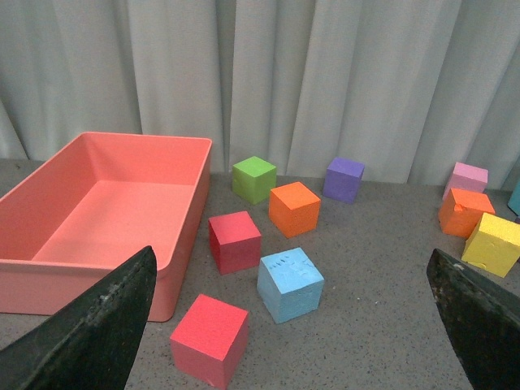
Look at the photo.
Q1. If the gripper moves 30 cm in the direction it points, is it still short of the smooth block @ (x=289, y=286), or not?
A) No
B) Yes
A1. A

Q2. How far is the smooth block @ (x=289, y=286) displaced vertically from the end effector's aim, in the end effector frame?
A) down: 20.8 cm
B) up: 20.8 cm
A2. A

